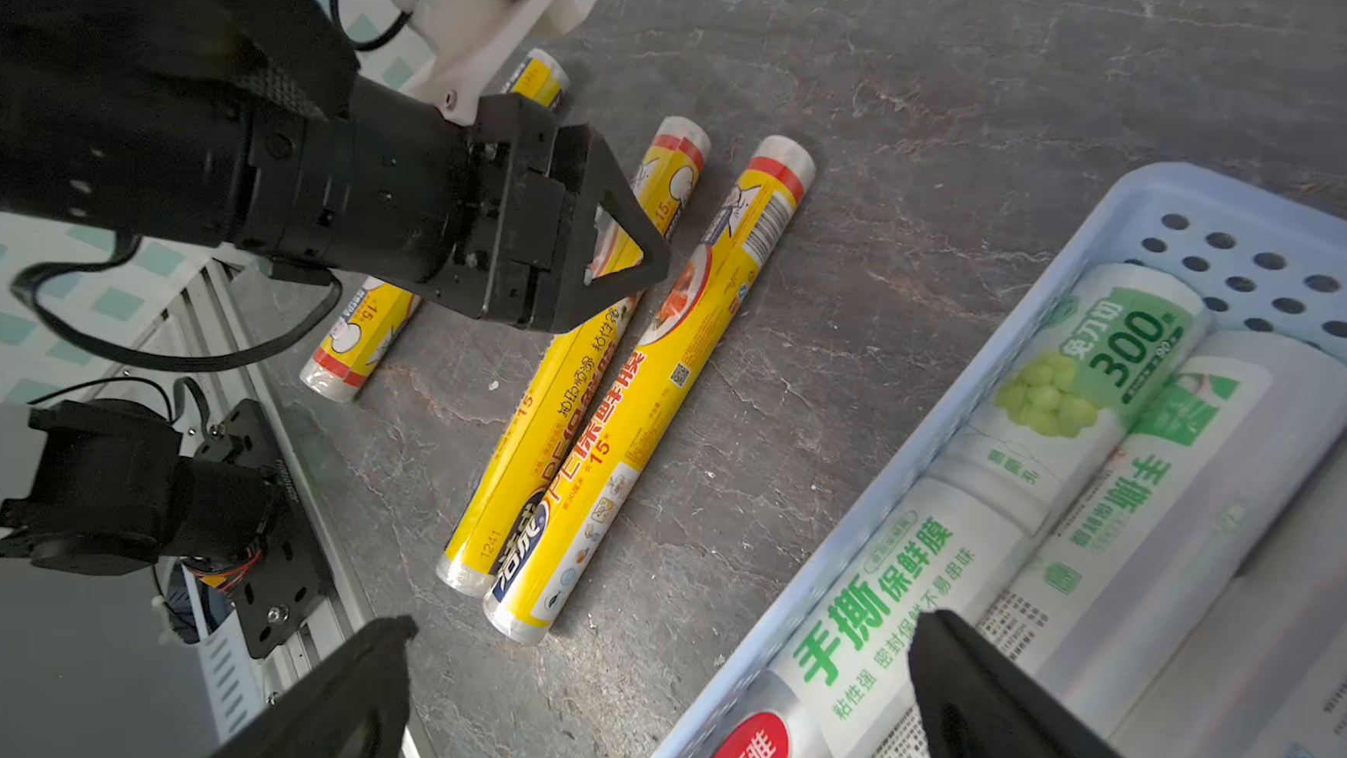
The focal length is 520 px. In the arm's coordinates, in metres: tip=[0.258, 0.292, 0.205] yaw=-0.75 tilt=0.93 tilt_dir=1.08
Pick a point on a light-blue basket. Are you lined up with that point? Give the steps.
Light-blue basket: at (1198, 230)
Going straight down, the gripper lands at: (756, 637)
Error right in the picture ~ 0.177 m
Error up in the picture ~ 0.132 m
Picture right, in the arm's axes = (cos(yaw), sin(yaw)) = (cos(-0.75), sin(-0.75)) = (0.732, -0.682)
Picture up, in the arm's axes = (-sin(yaw), cos(yaw)) = (0.682, 0.732)
Move = error right * picture right + error up * picture up = 0.177 * (0.732, -0.682) + 0.132 * (0.682, 0.732) = (0.220, -0.024) m
Goal = tip + move = (0.258, 0.292) + (0.220, -0.024) = (0.478, 0.268) m
Distance to move = sqrt(0.220**2 + (-0.024)**2) = 0.221 m
Lined up (within 0.02 m)? 0.221 >= 0.02, so no
